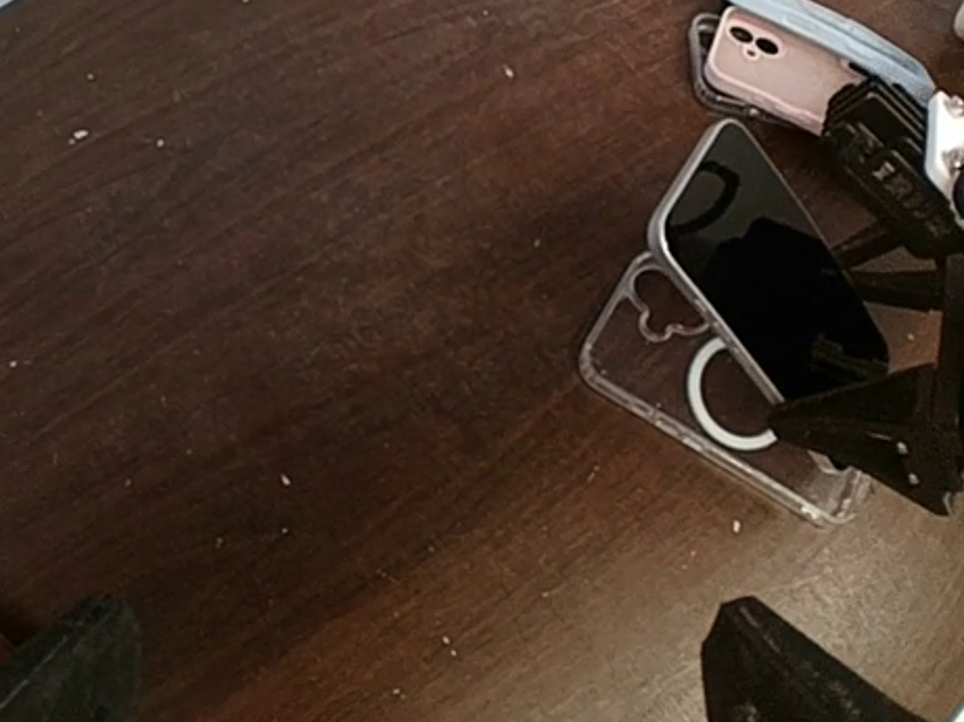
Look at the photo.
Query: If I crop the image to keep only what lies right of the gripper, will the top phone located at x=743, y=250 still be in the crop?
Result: yes
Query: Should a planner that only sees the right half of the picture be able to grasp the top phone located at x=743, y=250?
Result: yes
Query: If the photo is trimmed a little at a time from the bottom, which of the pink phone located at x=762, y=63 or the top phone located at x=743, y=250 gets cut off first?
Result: the top phone
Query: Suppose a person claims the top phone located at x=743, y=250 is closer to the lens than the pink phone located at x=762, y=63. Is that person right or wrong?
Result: right
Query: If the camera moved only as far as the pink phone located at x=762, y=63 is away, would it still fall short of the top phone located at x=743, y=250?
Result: no
